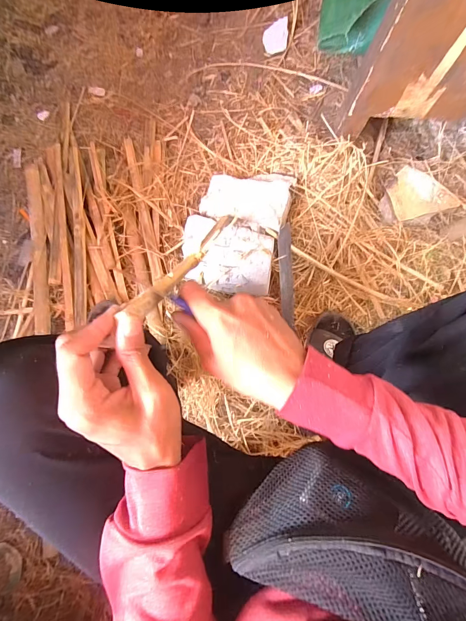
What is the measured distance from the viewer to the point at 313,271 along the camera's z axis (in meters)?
0.716

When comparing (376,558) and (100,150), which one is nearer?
(376,558)

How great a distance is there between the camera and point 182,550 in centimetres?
25.0

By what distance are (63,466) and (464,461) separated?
0.987 ft

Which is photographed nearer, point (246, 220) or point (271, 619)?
point (271, 619)

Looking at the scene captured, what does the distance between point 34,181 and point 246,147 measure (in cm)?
56.0

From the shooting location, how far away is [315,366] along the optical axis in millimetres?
247

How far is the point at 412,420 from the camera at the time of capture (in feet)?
0.770

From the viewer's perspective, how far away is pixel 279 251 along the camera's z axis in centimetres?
68.1

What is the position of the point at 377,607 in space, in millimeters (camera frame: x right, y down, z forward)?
(107, 220, 231)

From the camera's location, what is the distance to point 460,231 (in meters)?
0.699

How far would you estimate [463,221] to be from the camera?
696 millimetres

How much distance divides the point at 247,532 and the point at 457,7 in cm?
76.4

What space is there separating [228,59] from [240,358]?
3.237ft

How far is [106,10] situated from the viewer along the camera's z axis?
3.009 feet

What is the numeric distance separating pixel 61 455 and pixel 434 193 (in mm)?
880

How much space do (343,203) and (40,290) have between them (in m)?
0.742

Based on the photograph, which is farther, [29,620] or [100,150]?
[100,150]

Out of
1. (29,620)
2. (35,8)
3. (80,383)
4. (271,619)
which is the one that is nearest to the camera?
(80,383)

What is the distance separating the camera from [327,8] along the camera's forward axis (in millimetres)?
656

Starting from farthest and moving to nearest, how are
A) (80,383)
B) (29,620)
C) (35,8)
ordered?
(35,8)
(29,620)
(80,383)

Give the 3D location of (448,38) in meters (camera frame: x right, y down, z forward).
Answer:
(0.355, -0.449, 0.515)

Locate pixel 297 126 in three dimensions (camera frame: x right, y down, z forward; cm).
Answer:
(16.6, -47.7, 80.9)
